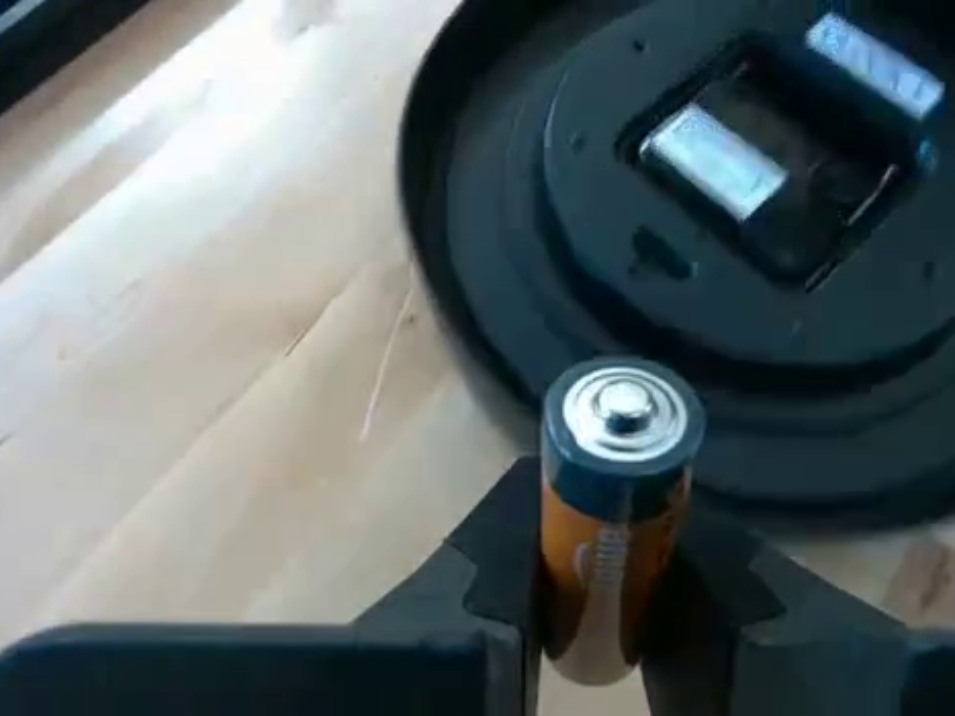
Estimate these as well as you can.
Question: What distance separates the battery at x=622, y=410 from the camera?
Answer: Approx. 62 millimetres

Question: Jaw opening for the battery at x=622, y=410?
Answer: Approx. 14 millimetres

